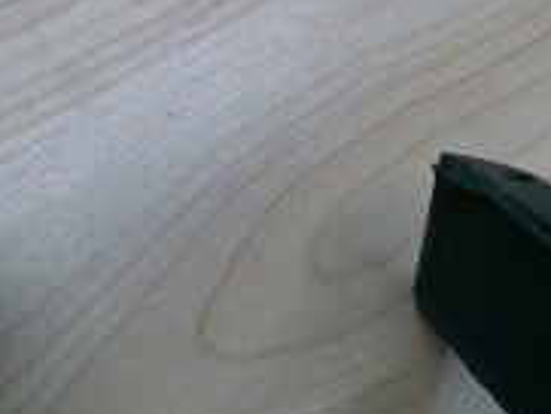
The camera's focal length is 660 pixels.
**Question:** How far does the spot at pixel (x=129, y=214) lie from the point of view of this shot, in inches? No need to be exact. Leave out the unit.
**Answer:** 4

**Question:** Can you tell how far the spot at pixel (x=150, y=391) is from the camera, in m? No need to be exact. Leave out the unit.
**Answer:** 0.10

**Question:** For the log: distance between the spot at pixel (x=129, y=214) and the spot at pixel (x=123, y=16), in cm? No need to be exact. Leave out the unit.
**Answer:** 4

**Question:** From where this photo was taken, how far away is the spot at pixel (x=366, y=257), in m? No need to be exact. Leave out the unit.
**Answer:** 0.11

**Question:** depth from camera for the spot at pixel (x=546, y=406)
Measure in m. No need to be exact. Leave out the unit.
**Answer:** 0.08

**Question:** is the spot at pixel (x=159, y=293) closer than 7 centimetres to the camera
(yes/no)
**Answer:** No.

